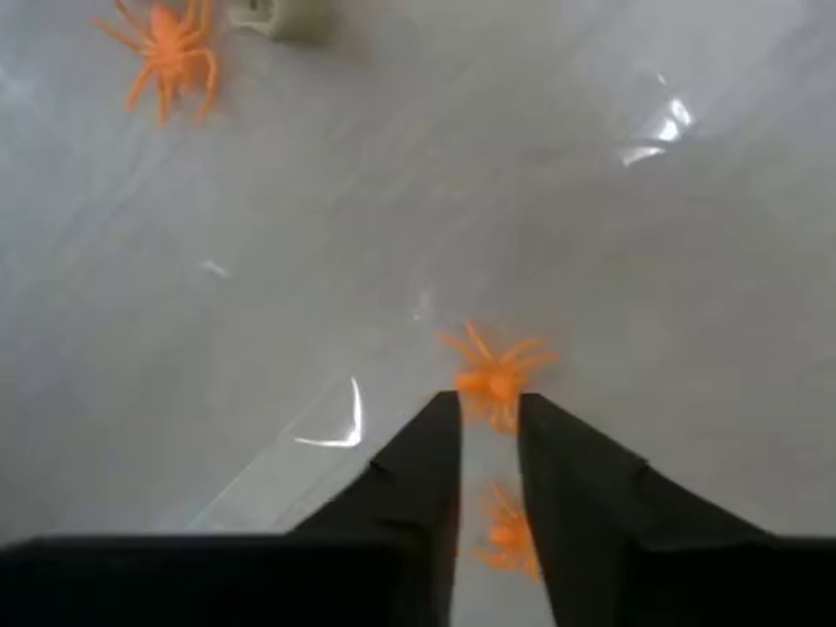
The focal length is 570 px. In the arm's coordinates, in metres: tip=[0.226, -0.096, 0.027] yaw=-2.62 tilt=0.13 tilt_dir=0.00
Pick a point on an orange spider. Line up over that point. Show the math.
Orange spider: at (173, 37)
Where the gripper would land: (494, 351)
Offset right in the picture ≈ -0.075 m
Offset up in the picture ≈ 0.076 m
Picture right, in the arm's axes = (cos(yaw), sin(yaw)) = (cos(-2.62), sin(-2.62)) = (-0.867, -0.498)
Picture up, in the arm's axes = (-sin(yaw), cos(yaw)) = (0.498, -0.867)
Move = offset right × picture right + offset up × picture up = -0.075 × (-0.867, -0.498) + 0.076 × (0.498, -0.867) = (0.103, -0.029) m
Target = tip + move = (0.226, -0.096) + (0.103, -0.029) = (0.329, -0.125) m
Length of the move = √(0.103² + (-0.029)²) = 0.107 m
Already lined up (within 0.02 m)? 0.107 ≥ 0.02, so no
